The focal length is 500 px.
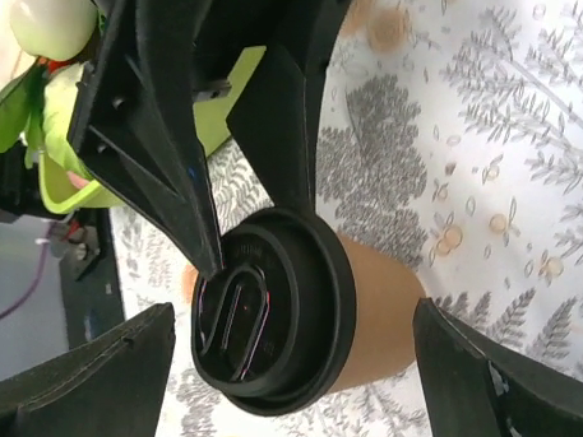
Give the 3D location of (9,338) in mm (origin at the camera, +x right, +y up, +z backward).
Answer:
(-405, -172, -711)

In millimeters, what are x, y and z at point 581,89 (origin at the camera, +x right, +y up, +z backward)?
(132, 59, -229)

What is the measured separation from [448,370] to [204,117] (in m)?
0.29

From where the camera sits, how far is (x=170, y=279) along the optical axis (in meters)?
0.44

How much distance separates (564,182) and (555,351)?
0.249 feet

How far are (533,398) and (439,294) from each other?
186 millimetres

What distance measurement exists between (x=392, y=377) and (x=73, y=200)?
0.971ft

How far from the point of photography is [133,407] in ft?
0.37

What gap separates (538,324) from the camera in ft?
0.73

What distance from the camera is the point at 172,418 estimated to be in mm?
402

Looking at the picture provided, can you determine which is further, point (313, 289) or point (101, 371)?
point (313, 289)

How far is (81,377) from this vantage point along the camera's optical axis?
88mm

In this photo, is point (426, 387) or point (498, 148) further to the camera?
point (498, 148)

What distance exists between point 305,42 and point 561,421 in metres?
0.19

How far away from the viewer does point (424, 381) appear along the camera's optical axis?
0.452ft

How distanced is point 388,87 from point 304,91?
102 millimetres

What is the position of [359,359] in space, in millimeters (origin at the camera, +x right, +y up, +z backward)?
(27, -56, -197)

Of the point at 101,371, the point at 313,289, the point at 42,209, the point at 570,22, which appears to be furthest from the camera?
the point at 42,209

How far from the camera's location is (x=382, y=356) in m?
0.21

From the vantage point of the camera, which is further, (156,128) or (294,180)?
(294,180)

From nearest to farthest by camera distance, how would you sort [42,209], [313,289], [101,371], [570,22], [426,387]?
[101,371]
[426,387]
[313,289]
[570,22]
[42,209]

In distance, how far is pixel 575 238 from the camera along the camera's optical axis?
0.716 feet

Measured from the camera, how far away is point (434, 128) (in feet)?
0.92
